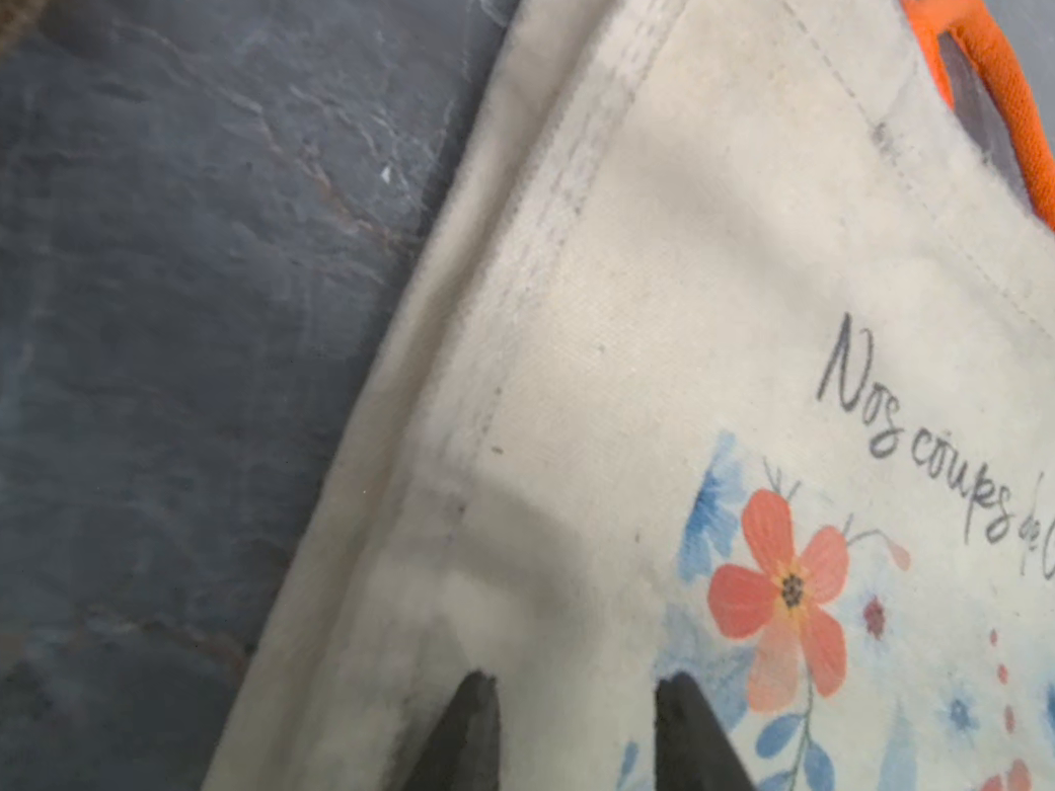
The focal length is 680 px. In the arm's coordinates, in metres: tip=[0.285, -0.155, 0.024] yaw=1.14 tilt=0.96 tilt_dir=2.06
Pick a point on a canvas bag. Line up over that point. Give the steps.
Canvas bag: at (907, 570)
Going straight down, the gripper lands at: (535, 678)
Error right in the image ≈ 0.103 m
Error up in the image ≈ 0.008 m
Image right, in the arm's axes = (cos(yaw), sin(yaw)) = (cos(1.14), sin(1.14)) = (0.418, 0.909)
Image up, in the arm's axes = (-sin(yaw), cos(yaw)) = (-0.909, 0.418)
Move = error right * image right + error up * image up = 0.103 * (0.418, 0.909) + 0.008 * (-0.909, 0.418) = (0.036, 0.097) m
Goal = tip + move = (0.285, -0.155) + (0.036, 0.097) = (0.321, -0.058) m
Length of the move = sqrt(0.036^2 + 0.097^2) = 0.103 m
Lined up already (within 0.02 m)? 0.103 >= 0.02, so no
